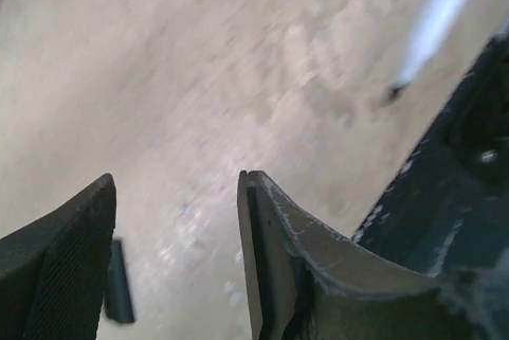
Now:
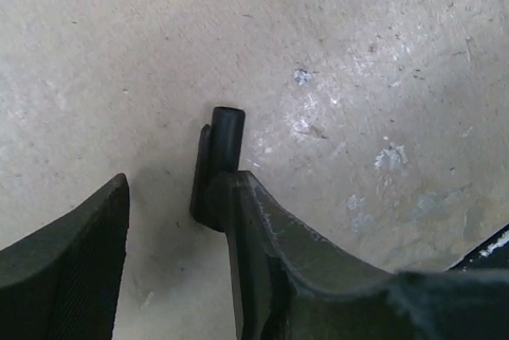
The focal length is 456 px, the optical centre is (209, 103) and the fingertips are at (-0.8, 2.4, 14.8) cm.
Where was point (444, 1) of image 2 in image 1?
[256, 155]
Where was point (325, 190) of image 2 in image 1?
[210, 281]
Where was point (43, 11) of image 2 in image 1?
[18, 194]
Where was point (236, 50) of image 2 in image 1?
[144, 202]
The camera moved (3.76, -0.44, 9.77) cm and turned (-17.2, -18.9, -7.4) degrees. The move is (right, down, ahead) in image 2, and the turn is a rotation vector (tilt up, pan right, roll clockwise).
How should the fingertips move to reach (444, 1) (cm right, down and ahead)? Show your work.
Same point in image 1: (256, 155)
Lens distortion: small
Without the rotation = (256, 155) rotated by (17.2, 18.9, 7.4) degrees = (423, 31)
Disparity in y = 31 − 1 = 30 px
Pixels from centre = 31 − 103 = -72 px
Depth = (focal length × move down − pixels from centre × move ahead) ÷ disparity = (456 × (-0.44) − (-72) × 9.77) ÷ 30 = (-200.64 − (-703.44)) ÷ 30 = 502.8 ÷ 30 = 16.8 cm
Right of the camera = (x − centre x) × depth ÷ focal length = (444 − 209) × 16.8 ÷ 456 = 8.7 cm
Down from the camera = (y − centre y) × depth ÷ focal length = (1 − 103) × 16.8 ÷ 456 = -3.8 cm
From the fingertips = (right, down, depth) − fingertips = (8.7, -3.8, 16.8) − (-0.8, 2.4, 14.8) = (9.5, -6.2, 2.0) cm
Would closing now pinch that exact spot? no
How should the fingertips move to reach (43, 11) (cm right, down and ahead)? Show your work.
Same point in image 1: (18, 194)
Lens distortion: small
Without the rotation = (18, 194) rotated by (17.2, 18.9, 7.4) degrees = (179, 39)
Disparity in x = 179 − 43 = 136 px
Pixels from centre = 179 − 209 = -30 px
Depth = (focal length × move right − pixels from centre × move ahead) ÷ disparity = (456 × 3.76 − (-30) × 9.77) ÷ 136 = (1714.56 − (-293.1)) ÷ 136 = 2007.66 ÷ 136 = 14.8 cm
Right of the camera = (x − centre x) × depth ÷ focal length = (43 − 209) × 14.8 ÷ 456 = -5.4 cm
Down from the camera = (y − centre y) × depth ÷ focal length = (11 − 103) × 14.8 ÷ 456 = -3.0 cm
From the fingertips = (right, down, depth) − fingertips = (-5.4, -3.0, 14.8) − (-0.8, 2.4, 14.8) = (-4.6, -5.4, 0.0) cm
Would closing now pinch that exact spot? no
